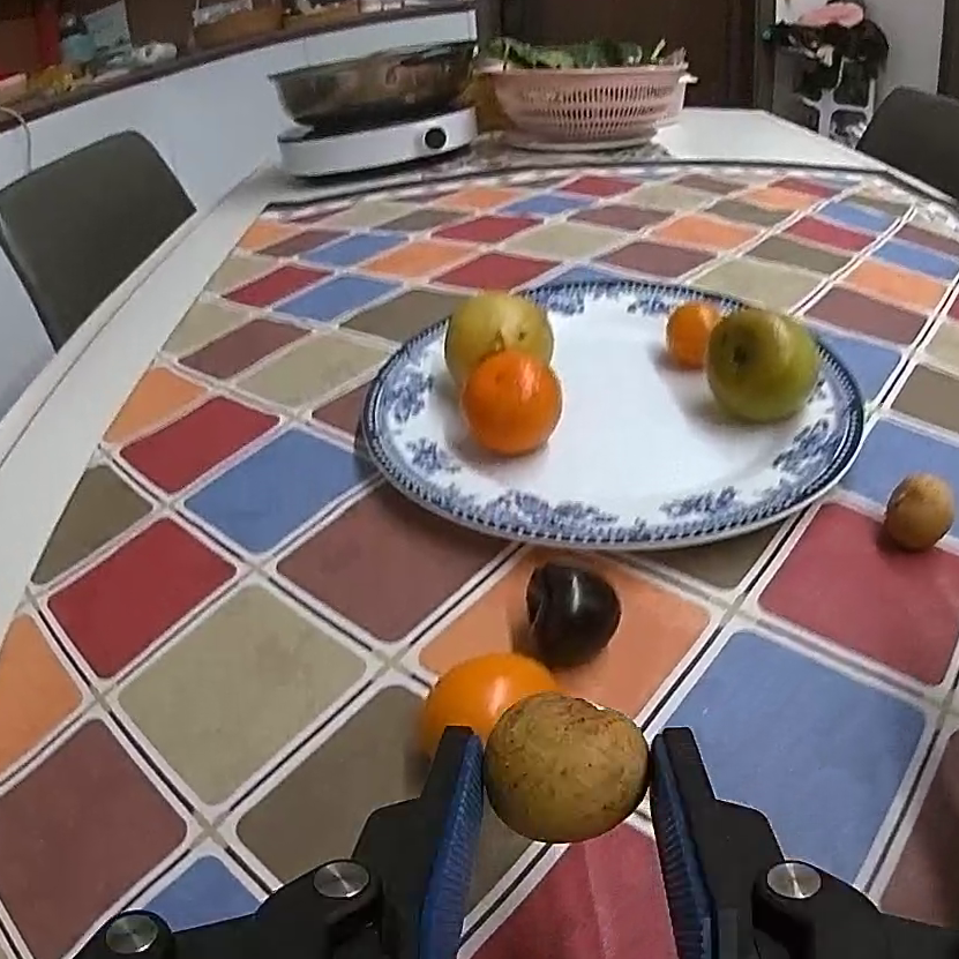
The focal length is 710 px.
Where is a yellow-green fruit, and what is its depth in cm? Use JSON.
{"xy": [563, 761], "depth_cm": 11.1}
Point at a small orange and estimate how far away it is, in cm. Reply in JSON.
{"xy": [512, 390], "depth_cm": 26.1}
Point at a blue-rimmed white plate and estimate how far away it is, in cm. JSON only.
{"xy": [641, 464], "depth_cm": 27.3}
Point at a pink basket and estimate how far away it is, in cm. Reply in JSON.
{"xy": [602, 104], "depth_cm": 66.5}
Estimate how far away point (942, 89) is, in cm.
141.2
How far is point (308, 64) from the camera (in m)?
1.45
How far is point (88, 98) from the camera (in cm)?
103.5
